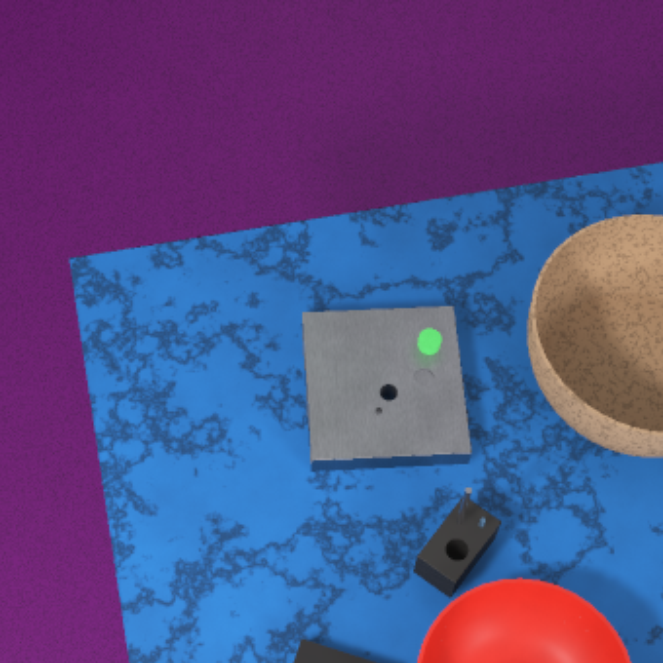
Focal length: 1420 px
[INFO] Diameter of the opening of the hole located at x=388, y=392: 1.5 cm
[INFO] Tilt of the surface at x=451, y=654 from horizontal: 45°
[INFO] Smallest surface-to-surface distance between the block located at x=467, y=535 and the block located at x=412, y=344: 4.2 cm
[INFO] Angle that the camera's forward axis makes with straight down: 29°
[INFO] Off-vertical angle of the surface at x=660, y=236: 5°
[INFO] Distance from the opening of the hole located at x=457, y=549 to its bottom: 3.5 cm
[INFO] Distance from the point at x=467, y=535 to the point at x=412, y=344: 18.0 cm
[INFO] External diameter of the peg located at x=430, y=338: 1.9 cm
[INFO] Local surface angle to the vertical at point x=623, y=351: 90°
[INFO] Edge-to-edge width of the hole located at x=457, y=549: 1.8 cm
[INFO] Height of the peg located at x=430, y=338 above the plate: 1.1 cm
